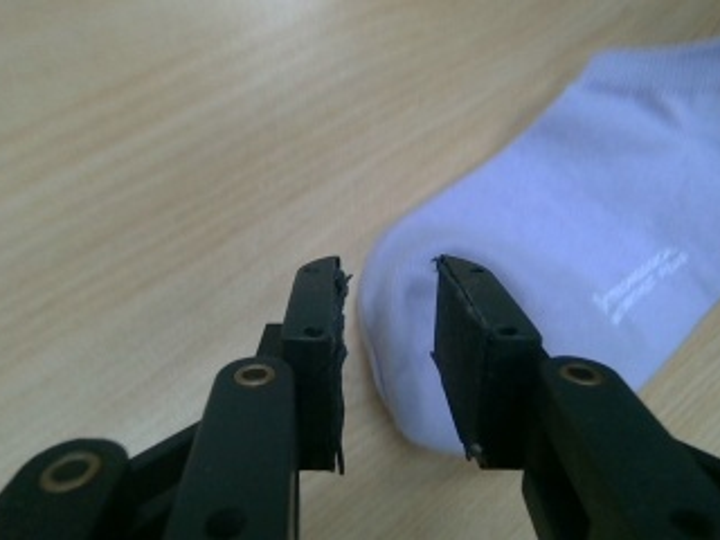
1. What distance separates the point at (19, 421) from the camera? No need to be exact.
13 cm
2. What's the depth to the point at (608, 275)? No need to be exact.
16 cm
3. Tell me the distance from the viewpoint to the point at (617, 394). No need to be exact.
7 cm
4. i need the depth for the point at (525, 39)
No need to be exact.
21 cm
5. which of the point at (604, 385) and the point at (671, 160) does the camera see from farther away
the point at (671, 160)
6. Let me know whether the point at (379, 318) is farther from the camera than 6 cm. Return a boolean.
true
